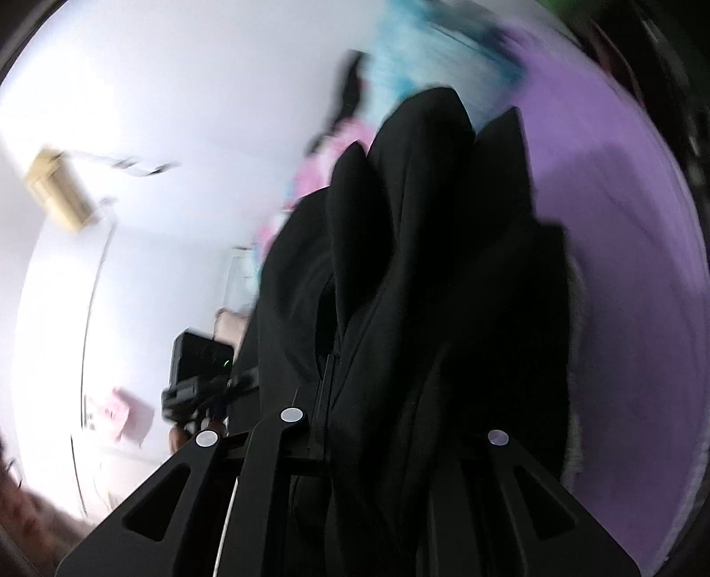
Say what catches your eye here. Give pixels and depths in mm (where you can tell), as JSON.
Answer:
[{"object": "purple sheet", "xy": [621, 266]}, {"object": "beige box", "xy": [58, 195]}, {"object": "white wall", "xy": [155, 111], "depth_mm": 710}]

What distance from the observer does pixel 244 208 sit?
148.5cm

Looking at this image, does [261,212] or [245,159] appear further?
[261,212]

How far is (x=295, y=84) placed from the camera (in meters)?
0.712

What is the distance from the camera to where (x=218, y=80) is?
647 millimetres

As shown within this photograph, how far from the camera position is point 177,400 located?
0.223 metres

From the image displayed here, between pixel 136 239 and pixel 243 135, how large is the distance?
1527 millimetres

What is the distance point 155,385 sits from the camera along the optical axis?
1588 millimetres

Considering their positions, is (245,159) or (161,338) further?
(161,338)

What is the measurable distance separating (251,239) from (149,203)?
0.809 meters

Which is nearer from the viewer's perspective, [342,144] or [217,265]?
[342,144]

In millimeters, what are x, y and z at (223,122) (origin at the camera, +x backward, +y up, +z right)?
(-852, 709, -506)

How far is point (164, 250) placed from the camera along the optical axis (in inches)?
71.86

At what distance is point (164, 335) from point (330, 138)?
5.930 ft

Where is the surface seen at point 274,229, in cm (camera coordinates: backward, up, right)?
(-130.2, 34.0, -37.3)

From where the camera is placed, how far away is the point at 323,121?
2.884 feet

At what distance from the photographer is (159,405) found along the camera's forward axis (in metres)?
1.574

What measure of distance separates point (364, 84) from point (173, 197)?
1.368 metres
